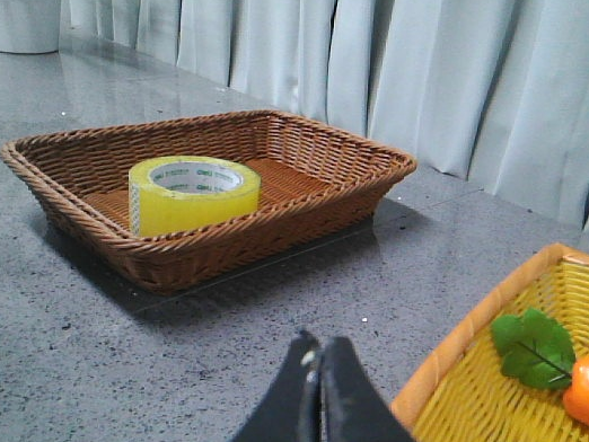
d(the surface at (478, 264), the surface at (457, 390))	26 cm
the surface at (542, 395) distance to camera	35 cm
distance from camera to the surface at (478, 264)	52 cm
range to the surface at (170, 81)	107 cm
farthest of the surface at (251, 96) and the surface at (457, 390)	The surface at (251, 96)
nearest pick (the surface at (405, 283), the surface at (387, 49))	The surface at (405, 283)
